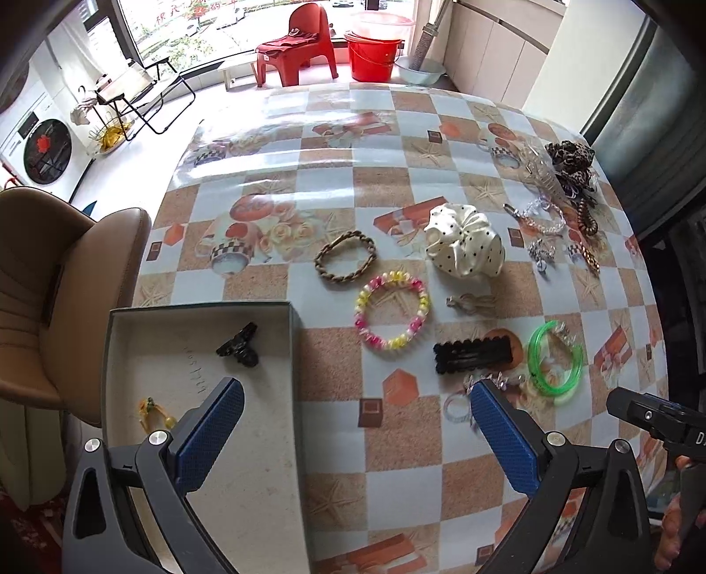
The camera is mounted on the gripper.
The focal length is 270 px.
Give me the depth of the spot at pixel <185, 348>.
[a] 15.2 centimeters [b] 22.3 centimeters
b

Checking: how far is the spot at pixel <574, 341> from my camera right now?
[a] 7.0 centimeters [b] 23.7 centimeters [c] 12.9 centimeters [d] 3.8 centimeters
b

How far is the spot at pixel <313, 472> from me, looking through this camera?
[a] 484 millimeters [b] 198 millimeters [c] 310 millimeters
b

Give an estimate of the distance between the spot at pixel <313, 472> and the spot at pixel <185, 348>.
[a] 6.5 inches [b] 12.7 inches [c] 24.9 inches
a

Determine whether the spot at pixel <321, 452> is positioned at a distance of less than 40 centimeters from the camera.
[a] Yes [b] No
a

